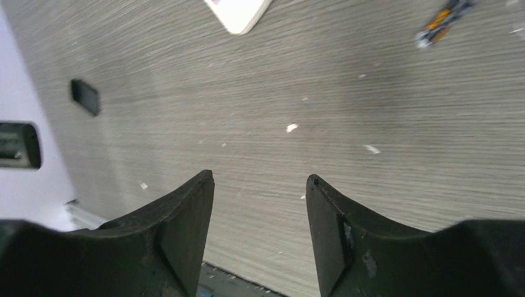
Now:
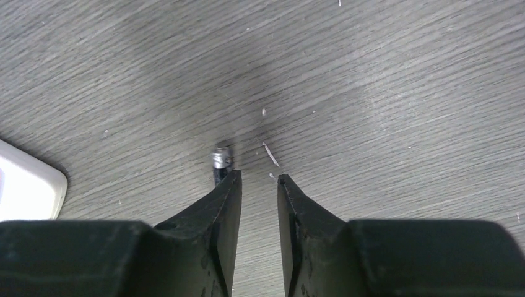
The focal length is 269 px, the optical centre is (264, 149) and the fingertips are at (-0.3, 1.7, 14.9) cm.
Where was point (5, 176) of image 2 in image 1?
out of view
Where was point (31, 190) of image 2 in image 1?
out of view
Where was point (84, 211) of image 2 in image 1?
[279, 24]
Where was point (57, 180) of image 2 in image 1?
out of view
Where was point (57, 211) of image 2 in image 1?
[257, 19]
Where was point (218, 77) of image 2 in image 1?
out of view
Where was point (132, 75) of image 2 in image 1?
out of view
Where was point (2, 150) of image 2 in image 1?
out of view
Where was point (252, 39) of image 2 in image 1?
out of view
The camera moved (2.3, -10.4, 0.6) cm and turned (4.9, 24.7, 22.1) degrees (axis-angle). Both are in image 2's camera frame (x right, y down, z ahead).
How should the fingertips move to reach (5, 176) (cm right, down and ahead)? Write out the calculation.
Match in image 1: out of view, so can't triangulate
Depth ≈ 15.3 cm
Right of the camera ≈ -14.9 cm
Down from the camera ≈ 1.5 cm
From the fingertips = (right, down, depth) - fingertips = (-14.9, 1.5, 15.3) - (-0.3, 1.7, 14.9) = (-14.6, -0.2, 0.4) cm
Between the fingers? no
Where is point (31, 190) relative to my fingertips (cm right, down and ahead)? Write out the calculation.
Match in image 1: out of view, so can't triangulate
Depth ≈ 15.7 cm
Right of the camera ≈ -13.8 cm
Down from the camera ≈ 2.4 cm
From the fingertips = (right, down, depth) - fingertips = (-13.8, 2.4, 15.7) - (-0.3, 1.7, 14.9) = (-13.5, 0.7, 0.8) cm
Between the fingers? no
